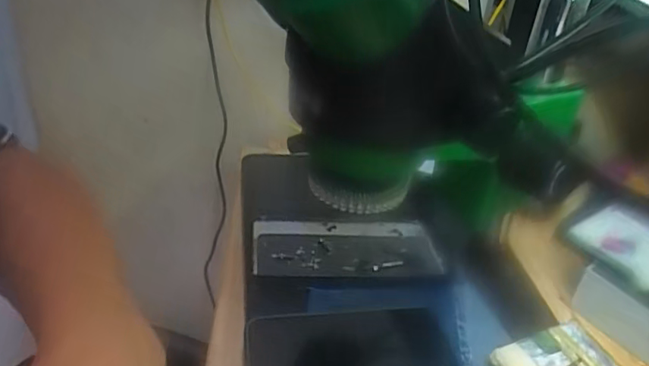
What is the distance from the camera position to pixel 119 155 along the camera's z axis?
0.82 meters

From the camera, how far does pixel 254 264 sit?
19.05 inches

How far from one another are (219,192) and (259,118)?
13.5cm

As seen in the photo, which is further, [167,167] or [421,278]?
[167,167]

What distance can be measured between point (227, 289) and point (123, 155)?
419 mm

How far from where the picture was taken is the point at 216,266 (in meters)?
0.80

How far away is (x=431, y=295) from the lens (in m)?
0.46

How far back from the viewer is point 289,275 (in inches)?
18.43

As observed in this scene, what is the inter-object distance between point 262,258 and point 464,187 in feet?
0.61

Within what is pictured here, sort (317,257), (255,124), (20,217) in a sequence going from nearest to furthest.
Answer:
(20,217) → (317,257) → (255,124)

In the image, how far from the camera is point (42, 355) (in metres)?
0.22

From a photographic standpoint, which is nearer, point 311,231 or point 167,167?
point 311,231

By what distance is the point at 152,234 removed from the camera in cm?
83.0

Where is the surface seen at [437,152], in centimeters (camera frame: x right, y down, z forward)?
(7.1, -1.9, 35.3)

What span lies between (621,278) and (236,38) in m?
0.50

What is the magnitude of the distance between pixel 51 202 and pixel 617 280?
0.44m

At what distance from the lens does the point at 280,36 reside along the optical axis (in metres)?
0.63

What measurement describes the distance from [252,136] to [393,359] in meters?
0.37

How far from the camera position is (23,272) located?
29.4cm

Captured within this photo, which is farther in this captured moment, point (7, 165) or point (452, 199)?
point (452, 199)

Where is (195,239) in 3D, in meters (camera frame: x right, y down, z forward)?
(-0.185, 0.081, 0.805)

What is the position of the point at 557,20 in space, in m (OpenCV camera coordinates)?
(0.165, -0.115, 0.396)

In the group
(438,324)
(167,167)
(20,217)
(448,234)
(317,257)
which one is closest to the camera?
(20,217)
